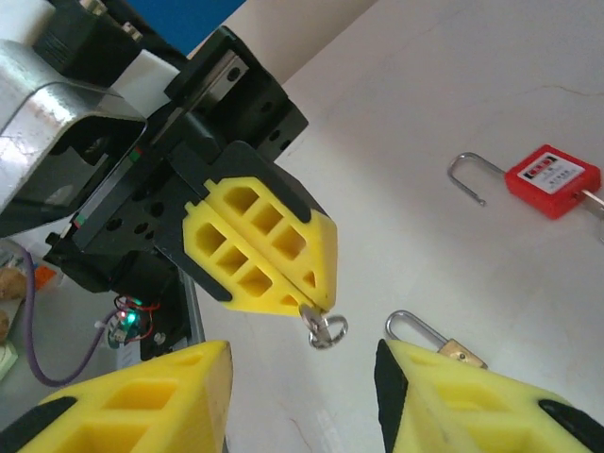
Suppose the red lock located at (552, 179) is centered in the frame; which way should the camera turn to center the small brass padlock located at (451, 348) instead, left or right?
Left.
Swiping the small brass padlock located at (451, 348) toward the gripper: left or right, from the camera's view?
Left.
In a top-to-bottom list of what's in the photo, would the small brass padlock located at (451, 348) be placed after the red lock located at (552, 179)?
Yes.
